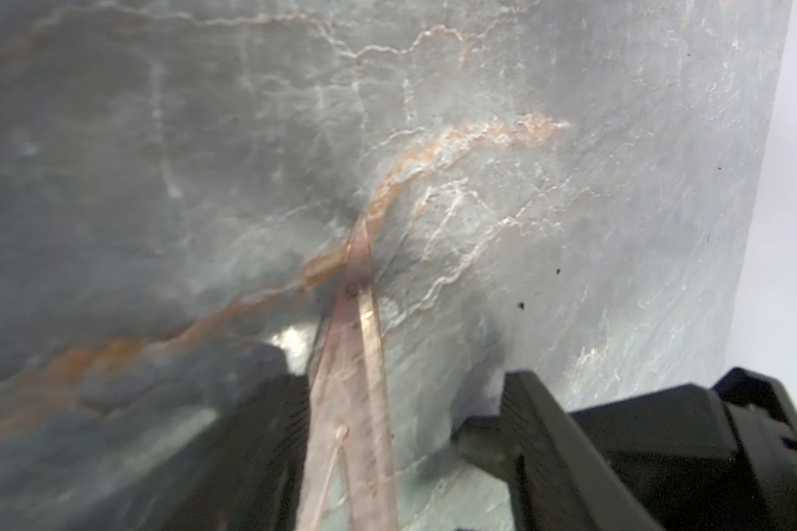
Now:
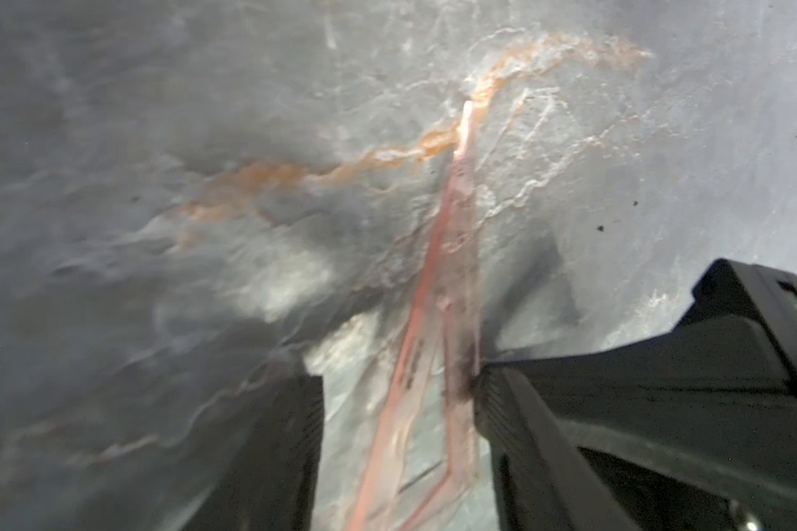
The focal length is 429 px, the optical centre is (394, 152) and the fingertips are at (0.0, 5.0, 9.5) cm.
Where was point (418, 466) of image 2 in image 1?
out of view
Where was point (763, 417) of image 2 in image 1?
out of view
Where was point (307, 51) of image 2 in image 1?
[140, 207]
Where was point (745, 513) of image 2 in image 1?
out of view
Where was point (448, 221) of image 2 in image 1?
[339, 347]
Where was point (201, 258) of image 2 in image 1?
out of view
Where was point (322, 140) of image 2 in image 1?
[166, 301]
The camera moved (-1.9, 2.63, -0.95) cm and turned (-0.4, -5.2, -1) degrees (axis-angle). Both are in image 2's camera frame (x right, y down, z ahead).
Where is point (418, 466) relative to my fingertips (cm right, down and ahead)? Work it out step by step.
In image 1: out of view, so can't triangulate
Depth by eye ≈ 12.4 cm
Right of the camera ≈ 0.7 cm
Down from the camera ≈ 8.5 cm
Offset = (right, down, depth) - fingertips = (0.7, 8.5, 12.4) - (0.0, 5.0, 9.5) = (0.7, 3.5, 2.9) cm
Between the fingers? no
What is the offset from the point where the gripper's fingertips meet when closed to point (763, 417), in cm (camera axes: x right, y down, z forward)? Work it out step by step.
In image 1: out of view, so can't triangulate
Depth by eye ≈ 9.6 cm
Right of the camera ≈ 8.3 cm
Down from the camera ≈ 5.6 cm
Offset = (right, down, depth) - fingertips = (8.3, 5.6, 9.6) - (0.0, 5.0, 9.5) = (8.3, 0.6, 0.1) cm
Between the fingers? no
